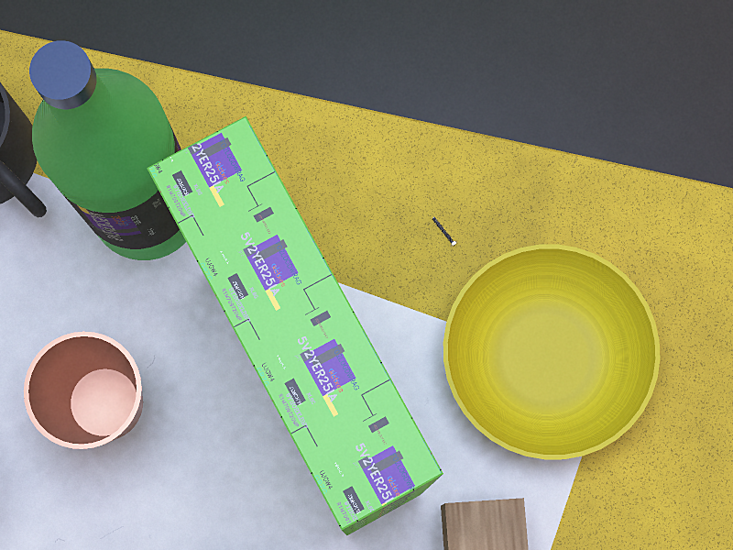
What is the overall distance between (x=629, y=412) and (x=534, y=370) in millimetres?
70

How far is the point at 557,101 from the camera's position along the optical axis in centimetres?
202.5

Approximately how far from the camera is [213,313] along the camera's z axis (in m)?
1.033

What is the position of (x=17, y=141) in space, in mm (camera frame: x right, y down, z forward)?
(-226, -86, 994)

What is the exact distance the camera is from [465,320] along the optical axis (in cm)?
101.2

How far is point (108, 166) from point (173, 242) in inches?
7.36

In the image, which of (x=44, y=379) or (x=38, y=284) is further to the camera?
(x=38, y=284)

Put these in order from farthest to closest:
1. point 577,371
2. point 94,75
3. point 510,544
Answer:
point 577,371, point 510,544, point 94,75

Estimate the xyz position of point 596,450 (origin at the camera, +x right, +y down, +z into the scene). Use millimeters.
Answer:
(147, 112, 980)

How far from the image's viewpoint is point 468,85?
2.028 meters

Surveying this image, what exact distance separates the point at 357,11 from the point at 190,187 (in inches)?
52.53

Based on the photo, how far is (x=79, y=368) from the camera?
1.004 m

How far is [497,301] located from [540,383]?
6.2 cm

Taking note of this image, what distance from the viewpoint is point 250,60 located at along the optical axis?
203.4 cm

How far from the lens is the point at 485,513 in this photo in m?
0.957

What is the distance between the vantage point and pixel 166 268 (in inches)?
40.88

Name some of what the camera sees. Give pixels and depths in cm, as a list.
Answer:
- cup (83, 390): 102.0 cm
- box (296, 325): 73.8 cm

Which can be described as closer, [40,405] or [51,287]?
[40,405]
